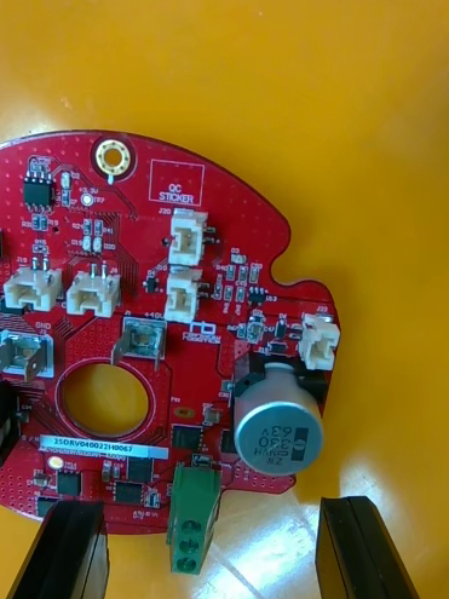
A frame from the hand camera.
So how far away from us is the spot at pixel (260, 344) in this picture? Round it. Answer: 9 centimeters
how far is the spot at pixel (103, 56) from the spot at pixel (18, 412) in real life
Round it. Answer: 8 centimeters
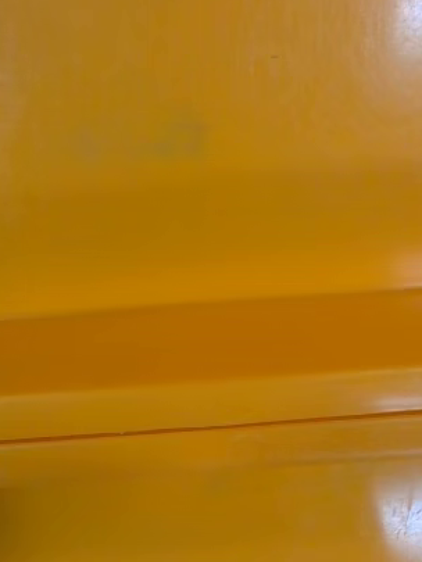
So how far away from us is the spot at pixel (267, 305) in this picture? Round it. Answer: 22 centimeters
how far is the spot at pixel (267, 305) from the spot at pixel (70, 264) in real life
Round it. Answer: 8 centimeters
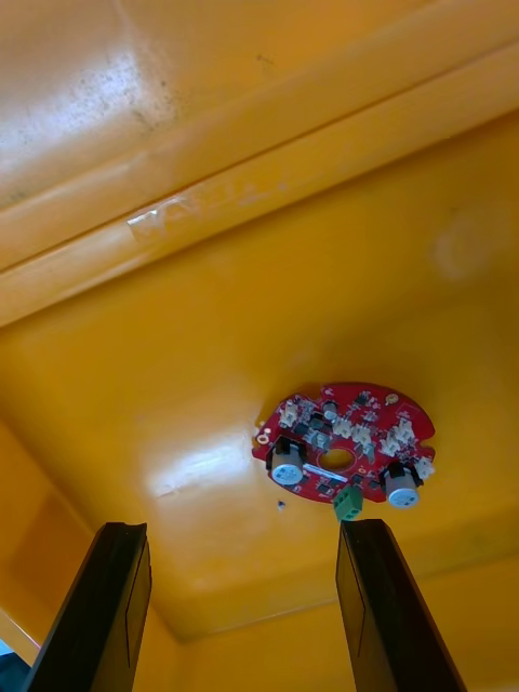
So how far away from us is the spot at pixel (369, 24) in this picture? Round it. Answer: 16 centimeters
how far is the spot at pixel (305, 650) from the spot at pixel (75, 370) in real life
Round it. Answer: 24 centimeters
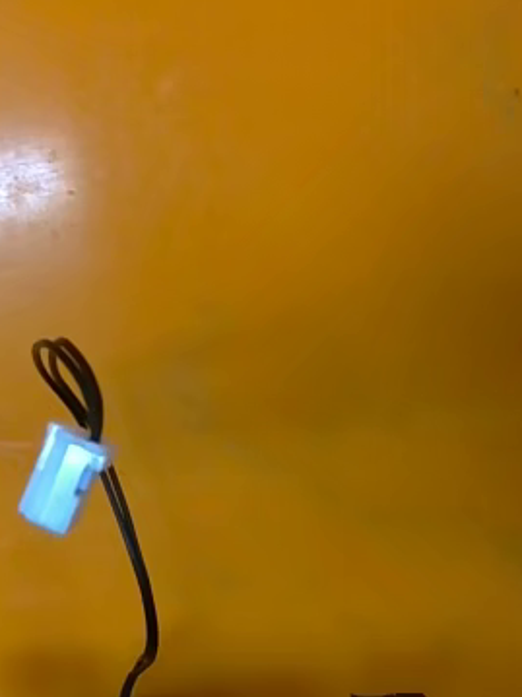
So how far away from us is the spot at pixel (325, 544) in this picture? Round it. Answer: 11 centimeters
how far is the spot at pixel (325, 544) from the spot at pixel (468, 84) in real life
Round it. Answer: 7 centimeters
